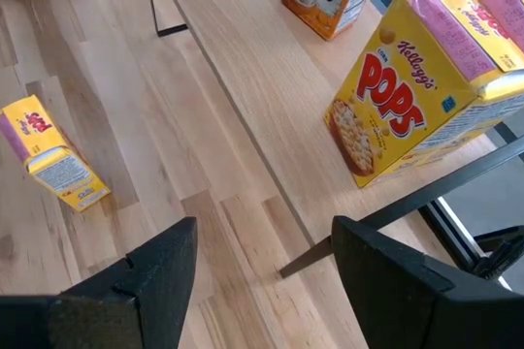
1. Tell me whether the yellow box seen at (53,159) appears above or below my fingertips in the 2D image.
above
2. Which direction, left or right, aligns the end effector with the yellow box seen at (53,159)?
left
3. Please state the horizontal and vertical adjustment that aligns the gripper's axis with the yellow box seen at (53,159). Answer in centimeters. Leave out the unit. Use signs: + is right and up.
-17.2, -2.7
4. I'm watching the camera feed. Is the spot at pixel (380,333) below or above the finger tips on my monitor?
below
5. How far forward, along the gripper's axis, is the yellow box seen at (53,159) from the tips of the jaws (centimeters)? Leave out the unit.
16.3
